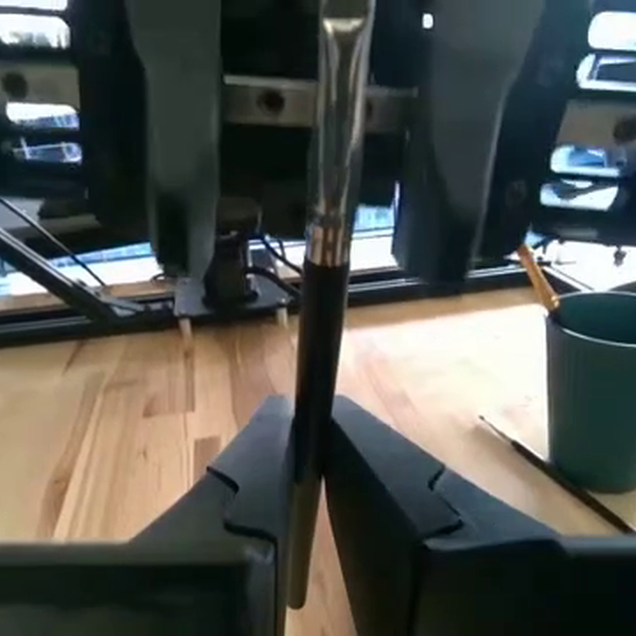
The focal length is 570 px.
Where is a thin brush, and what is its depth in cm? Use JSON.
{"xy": [331, 159], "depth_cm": 8.0}
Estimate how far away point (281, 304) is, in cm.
63.0
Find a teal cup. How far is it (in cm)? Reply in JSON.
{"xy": [610, 380], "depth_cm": 31.5}
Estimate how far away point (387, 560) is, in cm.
6.8
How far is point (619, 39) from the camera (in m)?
0.129
